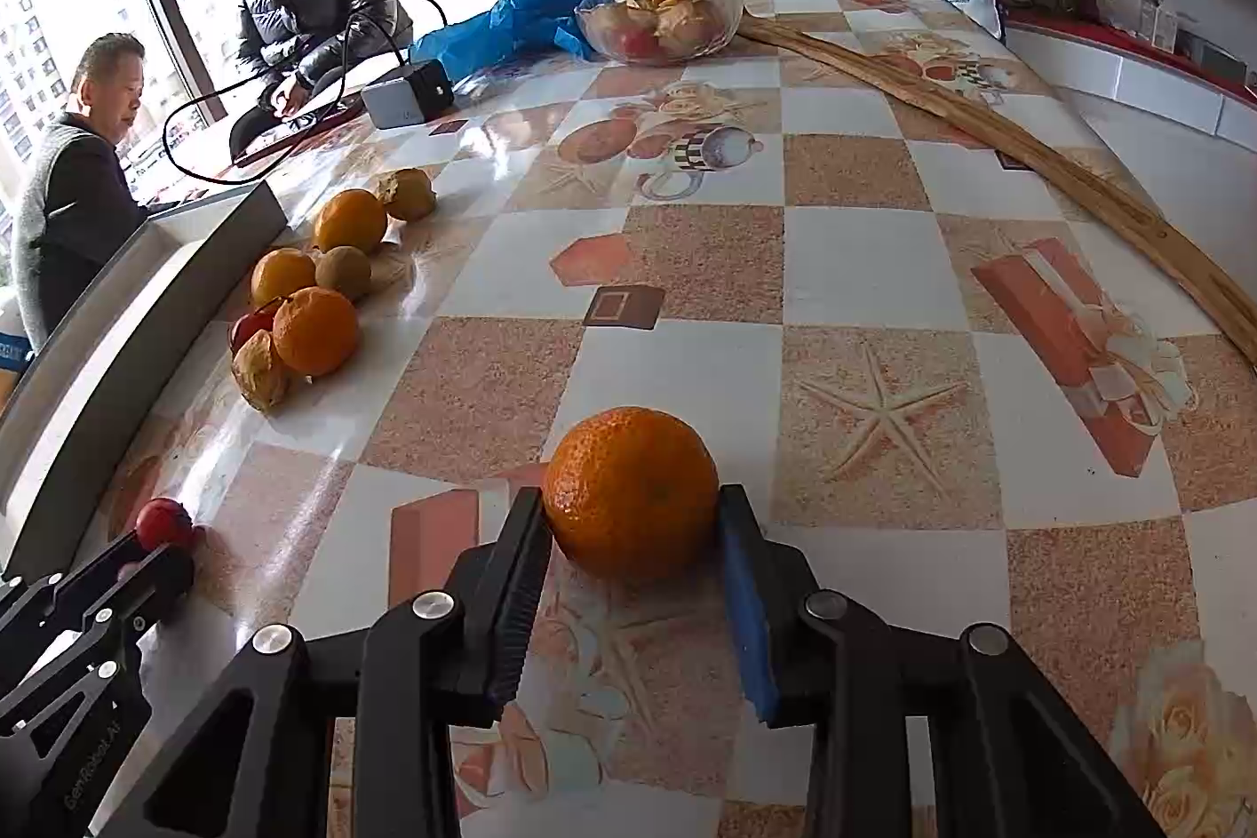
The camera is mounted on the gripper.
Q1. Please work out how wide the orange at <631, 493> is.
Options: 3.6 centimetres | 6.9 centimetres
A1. 3.6 centimetres

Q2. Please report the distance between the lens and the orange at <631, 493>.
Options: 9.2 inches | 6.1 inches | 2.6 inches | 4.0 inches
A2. 4.0 inches

